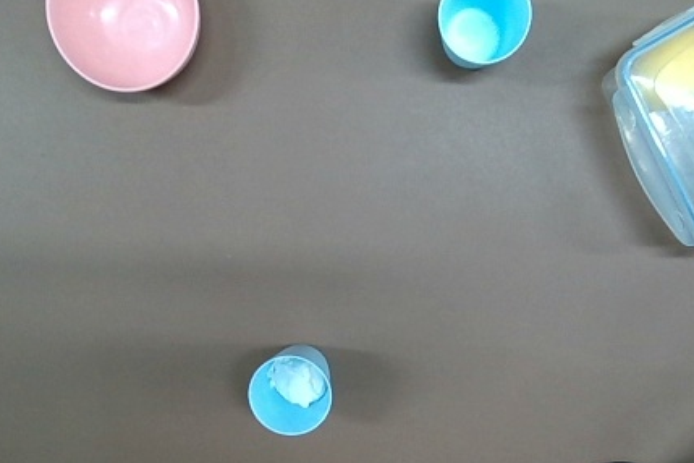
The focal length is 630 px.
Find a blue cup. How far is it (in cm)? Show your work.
Location: (486, 5)
Edges: (440, 30), (529, 0)
Apparent size = √((529 - 440)² + (30 - 0)²) = 94 px
Real size ≈ 8.5 cm
Depth = focal length × real size / apparent size = 630 × 8.5 / 94 = 57.0 cm
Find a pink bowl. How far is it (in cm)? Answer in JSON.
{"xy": [123, 10], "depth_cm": 57.4}
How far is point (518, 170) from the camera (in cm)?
61.0
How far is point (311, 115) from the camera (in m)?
0.605
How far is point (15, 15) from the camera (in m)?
0.592
